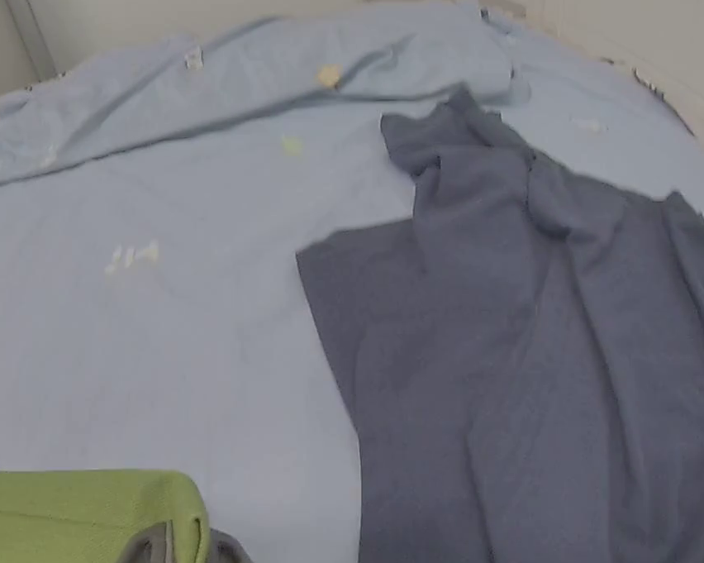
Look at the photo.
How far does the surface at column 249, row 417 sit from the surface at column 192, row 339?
7.2 centimeters
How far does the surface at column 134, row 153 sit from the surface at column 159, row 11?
111.2 centimeters
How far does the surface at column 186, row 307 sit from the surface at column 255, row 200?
14.1 centimeters
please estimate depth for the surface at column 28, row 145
47.2 centimeters
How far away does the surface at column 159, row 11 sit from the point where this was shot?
122.2 centimeters
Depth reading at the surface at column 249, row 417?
22.9 centimeters
